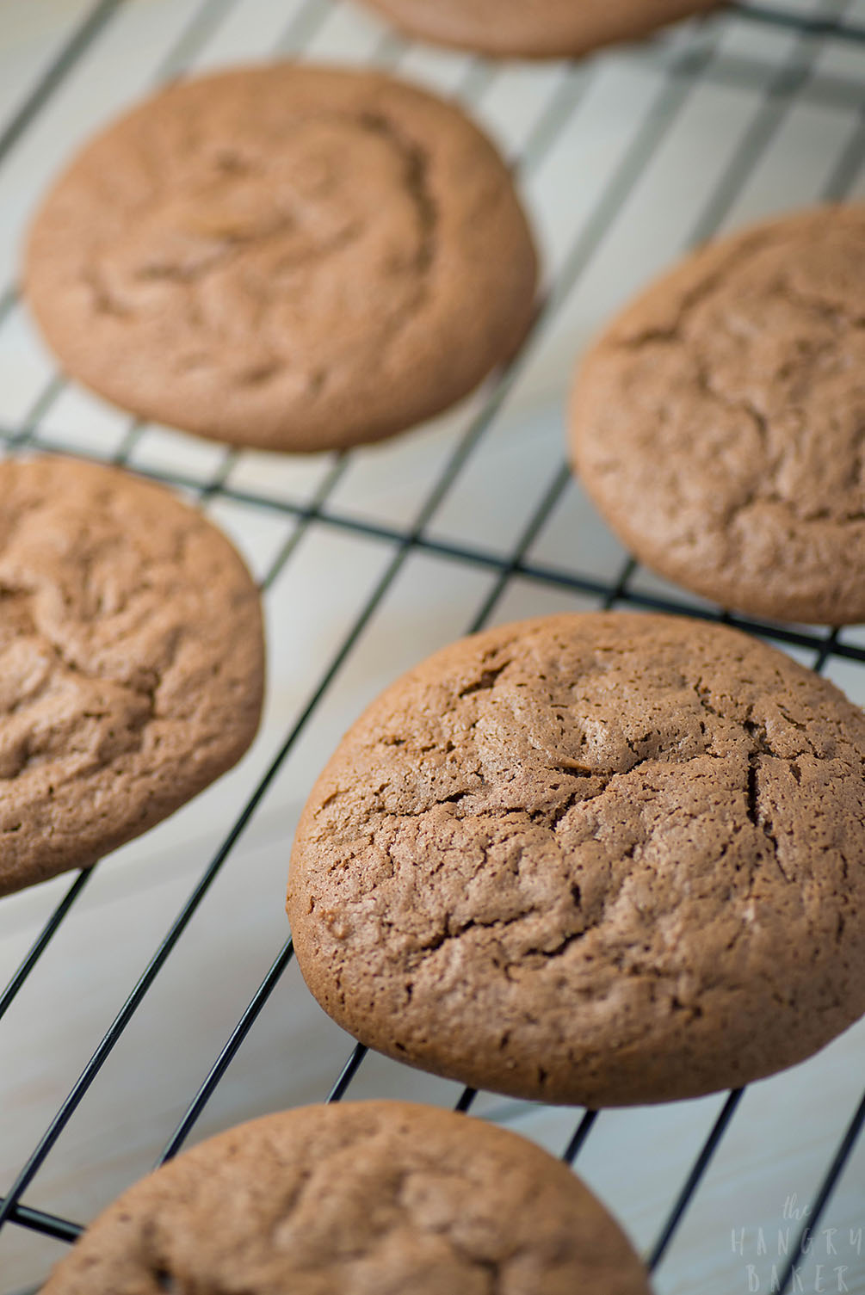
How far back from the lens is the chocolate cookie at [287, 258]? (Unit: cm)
around 30.4cm
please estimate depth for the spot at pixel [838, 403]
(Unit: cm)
around 27.7cm
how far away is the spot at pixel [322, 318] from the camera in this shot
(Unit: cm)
around 29.6cm
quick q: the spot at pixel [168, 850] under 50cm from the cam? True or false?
true
